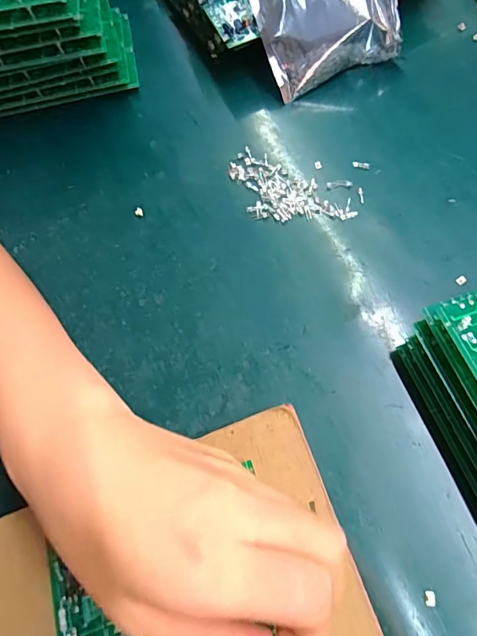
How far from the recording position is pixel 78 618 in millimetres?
220

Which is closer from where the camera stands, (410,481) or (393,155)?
(410,481)

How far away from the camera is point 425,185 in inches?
12.93

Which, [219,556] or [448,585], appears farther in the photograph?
[448,585]

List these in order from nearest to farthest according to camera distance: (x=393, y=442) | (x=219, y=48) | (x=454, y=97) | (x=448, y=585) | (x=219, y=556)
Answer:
(x=219, y=556), (x=448, y=585), (x=393, y=442), (x=454, y=97), (x=219, y=48)

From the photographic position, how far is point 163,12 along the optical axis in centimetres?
46.7

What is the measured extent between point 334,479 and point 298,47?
338mm

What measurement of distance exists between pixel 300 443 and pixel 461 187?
22.3 cm

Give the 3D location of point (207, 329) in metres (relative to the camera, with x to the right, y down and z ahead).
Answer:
(-0.020, 0.007, 0.304)

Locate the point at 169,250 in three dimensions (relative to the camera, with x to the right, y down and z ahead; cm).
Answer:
(-4.9, -5.0, 33.3)

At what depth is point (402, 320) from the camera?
286mm

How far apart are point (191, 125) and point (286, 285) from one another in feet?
0.575

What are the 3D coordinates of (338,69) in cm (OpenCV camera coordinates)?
(8.7, -21.6, 38.1)

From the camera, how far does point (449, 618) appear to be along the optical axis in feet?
0.719

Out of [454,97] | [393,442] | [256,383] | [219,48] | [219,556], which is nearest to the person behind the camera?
[219,556]

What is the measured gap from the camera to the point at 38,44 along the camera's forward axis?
34.0 cm

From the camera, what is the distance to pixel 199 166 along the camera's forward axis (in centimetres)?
36.5

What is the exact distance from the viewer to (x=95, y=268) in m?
0.337

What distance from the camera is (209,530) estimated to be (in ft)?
0.518

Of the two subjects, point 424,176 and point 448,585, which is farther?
point 424,176

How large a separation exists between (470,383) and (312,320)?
4.10 inches

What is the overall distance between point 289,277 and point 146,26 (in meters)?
0.326

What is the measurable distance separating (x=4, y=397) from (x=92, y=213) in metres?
0.189
